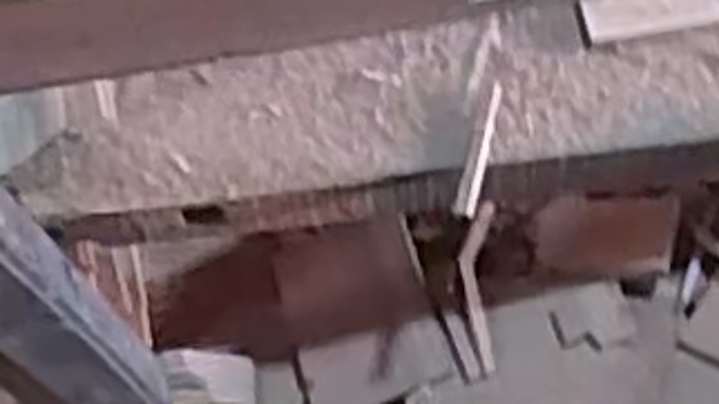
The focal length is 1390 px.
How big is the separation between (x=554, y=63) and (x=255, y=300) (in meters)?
0.461

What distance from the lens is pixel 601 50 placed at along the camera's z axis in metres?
1.059

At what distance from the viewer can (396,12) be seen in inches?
22.66

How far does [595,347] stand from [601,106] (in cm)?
26.1

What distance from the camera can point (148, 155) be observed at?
1.065 metres

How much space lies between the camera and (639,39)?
105.5cm

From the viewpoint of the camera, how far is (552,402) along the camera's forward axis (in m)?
1.206

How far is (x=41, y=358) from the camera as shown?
3.491 ft

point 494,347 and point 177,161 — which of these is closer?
point 177,161

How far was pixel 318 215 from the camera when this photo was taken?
1.061 metres

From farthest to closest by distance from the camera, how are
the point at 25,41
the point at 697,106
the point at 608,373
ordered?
the point at 608,373 > the point at 697,106 > the point at 25,41

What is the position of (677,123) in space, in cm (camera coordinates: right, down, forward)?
(24.0, -6.0, 103.7)

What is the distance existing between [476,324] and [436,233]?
10.7 cm

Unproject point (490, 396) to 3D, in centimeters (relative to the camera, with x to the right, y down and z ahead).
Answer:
(11.6, 17.3, 123.0)

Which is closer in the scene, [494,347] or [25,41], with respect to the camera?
[25,41]

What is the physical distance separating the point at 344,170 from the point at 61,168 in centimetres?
21.2

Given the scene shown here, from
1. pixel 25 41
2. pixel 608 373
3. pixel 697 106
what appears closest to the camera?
pixel 25 41

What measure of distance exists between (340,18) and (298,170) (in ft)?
1.554

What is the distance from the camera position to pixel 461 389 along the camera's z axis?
124.5 cm

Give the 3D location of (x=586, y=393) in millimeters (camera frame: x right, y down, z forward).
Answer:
(197, 168, 1195)

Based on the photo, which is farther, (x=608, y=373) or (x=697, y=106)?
(x=608, y=373)

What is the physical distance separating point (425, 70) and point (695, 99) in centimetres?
20.8

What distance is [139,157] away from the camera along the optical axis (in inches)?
41.89
